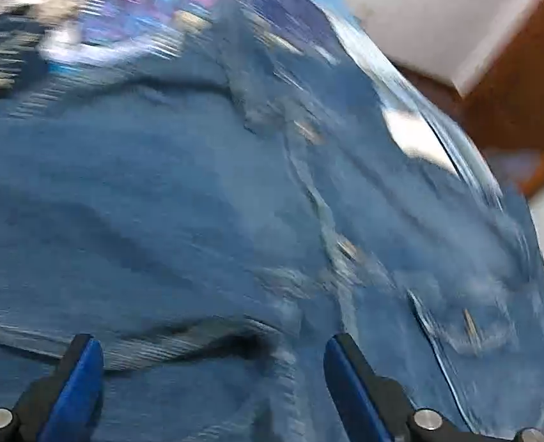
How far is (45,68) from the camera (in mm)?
280

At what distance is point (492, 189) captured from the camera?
0.412 meters

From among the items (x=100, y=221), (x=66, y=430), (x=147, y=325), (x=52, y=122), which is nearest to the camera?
(x=66, y=430)

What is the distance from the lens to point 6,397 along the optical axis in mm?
125

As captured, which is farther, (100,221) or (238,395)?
(100,221)

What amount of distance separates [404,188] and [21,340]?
1.030 feet

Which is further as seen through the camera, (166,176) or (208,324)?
(166,176)

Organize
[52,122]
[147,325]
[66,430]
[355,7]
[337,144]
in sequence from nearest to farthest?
[66,430]
[147,325]
[52,122]
[337,144]
[355,7]

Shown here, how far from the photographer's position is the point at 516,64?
172.3 cm

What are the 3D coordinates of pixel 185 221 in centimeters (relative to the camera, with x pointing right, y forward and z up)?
(-4.6, 20.6, 0.0)

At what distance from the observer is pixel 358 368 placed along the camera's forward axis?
90 mm

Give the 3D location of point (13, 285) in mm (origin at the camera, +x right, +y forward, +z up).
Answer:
(-118, 150, -29)

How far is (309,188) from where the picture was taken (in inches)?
10.42

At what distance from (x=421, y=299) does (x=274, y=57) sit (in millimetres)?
218

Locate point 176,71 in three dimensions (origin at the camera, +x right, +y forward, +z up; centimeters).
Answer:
(-6.3, 25.2, 10.5)

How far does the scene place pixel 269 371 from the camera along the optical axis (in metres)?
0.180

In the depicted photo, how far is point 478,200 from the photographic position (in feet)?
1.273

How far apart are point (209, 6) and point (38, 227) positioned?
0.346 meters

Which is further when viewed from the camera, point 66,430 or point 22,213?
point 22,213

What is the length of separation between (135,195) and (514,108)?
2170 mm

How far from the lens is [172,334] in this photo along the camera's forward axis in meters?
0.165

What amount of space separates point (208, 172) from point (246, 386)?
0.424 feet

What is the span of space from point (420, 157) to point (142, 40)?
12.25 inches
